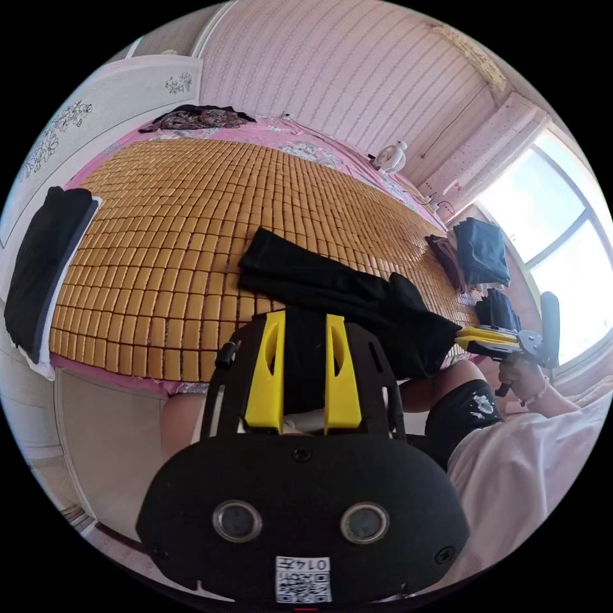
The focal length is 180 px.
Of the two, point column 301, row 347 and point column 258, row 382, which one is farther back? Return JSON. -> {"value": "point column 301, row 347"}
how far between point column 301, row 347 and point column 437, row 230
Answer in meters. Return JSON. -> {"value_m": 1.167}
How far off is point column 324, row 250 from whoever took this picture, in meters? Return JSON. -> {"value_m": 0.346}
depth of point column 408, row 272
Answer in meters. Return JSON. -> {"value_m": 0.459}
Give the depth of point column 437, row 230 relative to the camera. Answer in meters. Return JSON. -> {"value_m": 0.877}
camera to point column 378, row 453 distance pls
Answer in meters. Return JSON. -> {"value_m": 0.044}
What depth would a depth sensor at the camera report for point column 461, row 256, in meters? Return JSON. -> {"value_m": 0.520}
